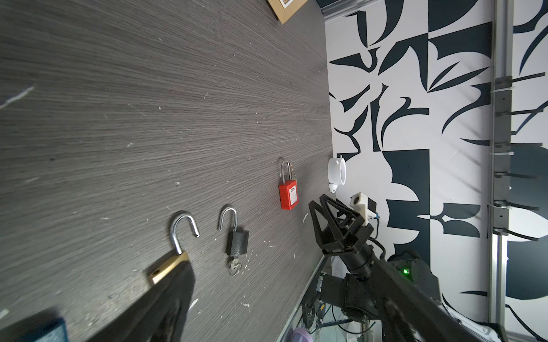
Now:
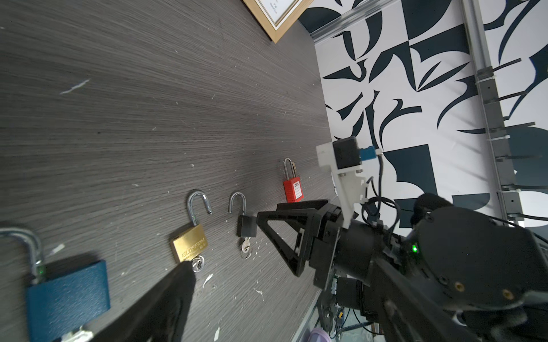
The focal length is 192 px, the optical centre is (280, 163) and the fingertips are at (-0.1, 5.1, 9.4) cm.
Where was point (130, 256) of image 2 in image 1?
[99, 303]
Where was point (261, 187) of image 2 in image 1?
[255, 195]
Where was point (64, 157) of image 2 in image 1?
[2, 199]
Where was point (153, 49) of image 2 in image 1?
[129, 37]
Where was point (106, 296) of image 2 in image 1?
out of view
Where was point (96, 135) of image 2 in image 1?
[49, 163]
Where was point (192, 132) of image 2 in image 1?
[179, 144]
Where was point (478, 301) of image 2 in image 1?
out of view
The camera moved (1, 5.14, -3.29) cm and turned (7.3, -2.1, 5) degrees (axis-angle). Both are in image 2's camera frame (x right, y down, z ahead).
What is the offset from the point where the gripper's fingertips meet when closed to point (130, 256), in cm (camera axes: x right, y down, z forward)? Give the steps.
Same point in image 1: (99, 303)
Lens distortion: small
Corrected for the turn = (99, 303) rotated by (-7.3, 2.1, -5) degrees = (107, 356)
Parallax in y = 356 - 256 = 100 px
Pixels from centre = 356 - 163 = 193 px
Depth = (focal length · move down - pixels from centre · move ahead) / parallax = (192 · 5.14 - 193 · (-3.29)) / 100 = (986.88 - (-634.97)) / 100 = 1621.85 / 100 = 16.2 cm
Right of the camera ≈ -12.8 cm
Down from the camera ≈ 7.4 cm
Offset = (right, down, depth) - fingertips = (-12.8, 7.4, 16.2) - (-0.1, 5.1, 9.4) = (-12.7, 2.3, 6.8) cm
Between the fingers? no
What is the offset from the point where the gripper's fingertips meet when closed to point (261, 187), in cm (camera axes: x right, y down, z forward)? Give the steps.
Same point in image 1: (255, 195)
Lens distortion: small
Corrected for the turn = (255, 195) rotated by (-7.3, 2.1, -5) degrees = (266, 222)
Parallax in y = 222 - 187 = 35 px
Pixels from centre = 222 - 163 = 59 px
Depth = (focal length · move down - pixels from centre · move ahead) / parallax = (192 · 5.14 - 59 · (-3.29)) / 35 = (986.88 - (-194.11)) / 35 = 1180.99 / 35 = 33.7 cm
Right of the camera ≈ -3.4 cm
Down from the camera ≈ 3.9 cm
Offset = (right, down, depth) - fingertips = (-3.4, 3.9, 33.7) - (-0.1, 5.1, 9.4) = (-3.3, -1.2, 24.3) cm
Between the fingers? no
